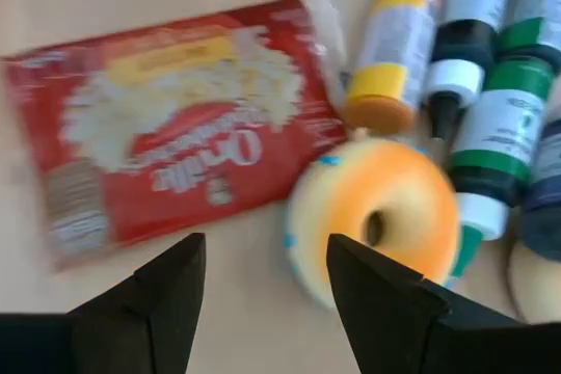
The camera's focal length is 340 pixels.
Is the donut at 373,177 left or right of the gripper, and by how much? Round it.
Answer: Right 2in
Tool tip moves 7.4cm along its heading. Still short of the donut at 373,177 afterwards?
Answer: No
